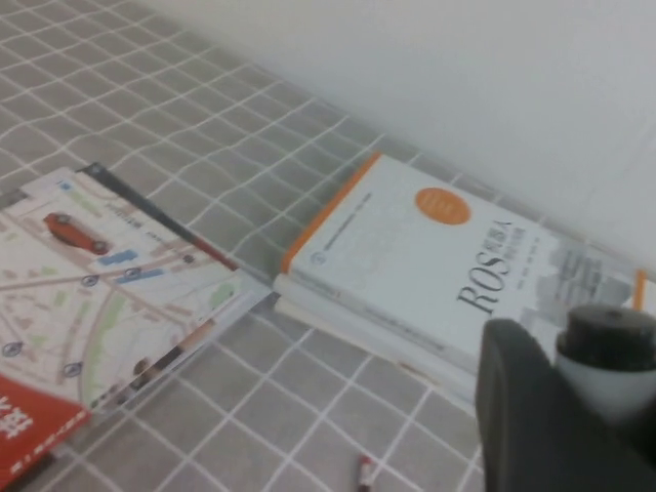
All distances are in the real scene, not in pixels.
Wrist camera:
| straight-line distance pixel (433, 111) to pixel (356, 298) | 28.6 cm |
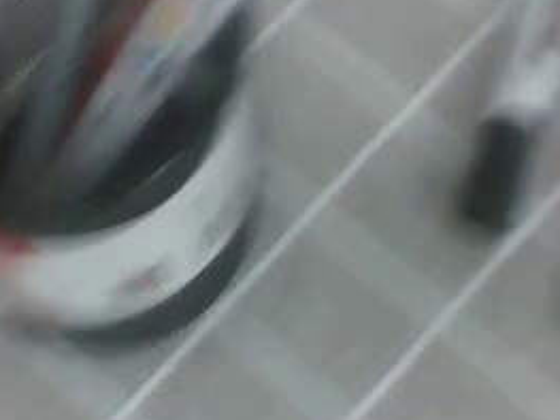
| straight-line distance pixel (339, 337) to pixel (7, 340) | 9.3 cm |
